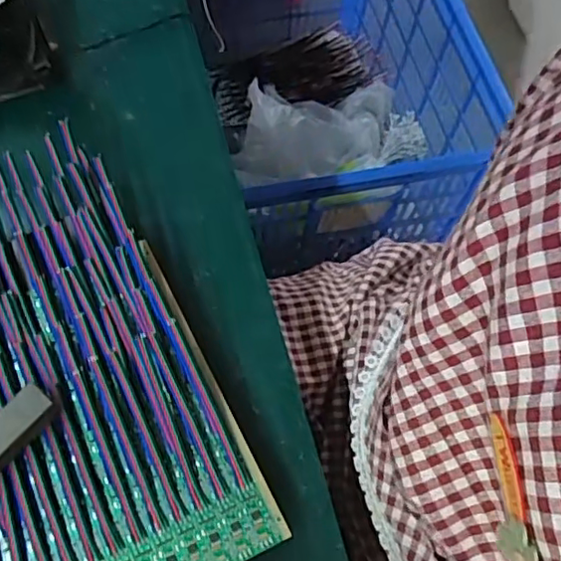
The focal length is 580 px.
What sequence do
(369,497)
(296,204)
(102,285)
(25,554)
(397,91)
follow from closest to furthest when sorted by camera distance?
(25,554), (102,285), (369,497), (296,204), (397,91)

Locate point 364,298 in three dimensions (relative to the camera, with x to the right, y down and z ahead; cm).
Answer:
(6.8, 1.6, 47.7)

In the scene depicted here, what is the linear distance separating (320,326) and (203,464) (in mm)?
189

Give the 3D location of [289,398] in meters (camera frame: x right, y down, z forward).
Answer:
(0.006, 0.073, 0.355)

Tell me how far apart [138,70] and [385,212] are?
522mm

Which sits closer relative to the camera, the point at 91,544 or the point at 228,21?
the point at 91,544

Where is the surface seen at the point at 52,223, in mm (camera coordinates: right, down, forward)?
(-143, -36, 355)

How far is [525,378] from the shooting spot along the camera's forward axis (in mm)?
220

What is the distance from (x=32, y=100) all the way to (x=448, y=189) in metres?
0.625

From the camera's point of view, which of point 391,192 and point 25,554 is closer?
point 25,554

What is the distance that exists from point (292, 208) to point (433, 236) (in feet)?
0.979

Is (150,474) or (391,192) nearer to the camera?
(150,474)

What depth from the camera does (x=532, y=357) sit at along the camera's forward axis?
0.219 metres

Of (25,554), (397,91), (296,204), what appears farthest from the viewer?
(397,91)

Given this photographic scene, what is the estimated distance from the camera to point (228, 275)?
393 mm

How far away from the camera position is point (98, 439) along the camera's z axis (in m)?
0.304

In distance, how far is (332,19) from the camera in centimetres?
135.3

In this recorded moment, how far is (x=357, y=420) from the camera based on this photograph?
399 millimetres

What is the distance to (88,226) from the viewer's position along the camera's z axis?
0.350 m

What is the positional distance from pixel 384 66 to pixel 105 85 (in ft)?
2.949

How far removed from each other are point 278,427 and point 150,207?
0.179 m

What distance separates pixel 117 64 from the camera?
1.547ft

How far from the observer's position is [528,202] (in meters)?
0.227
